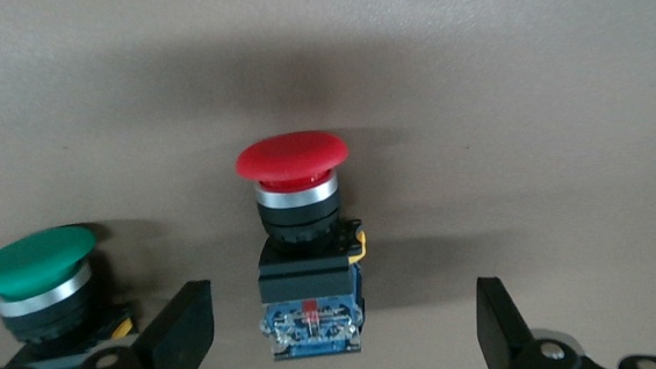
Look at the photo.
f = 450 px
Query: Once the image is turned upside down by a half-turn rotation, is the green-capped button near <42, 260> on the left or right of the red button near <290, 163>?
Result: right
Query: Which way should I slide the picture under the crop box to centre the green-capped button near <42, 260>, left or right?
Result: right
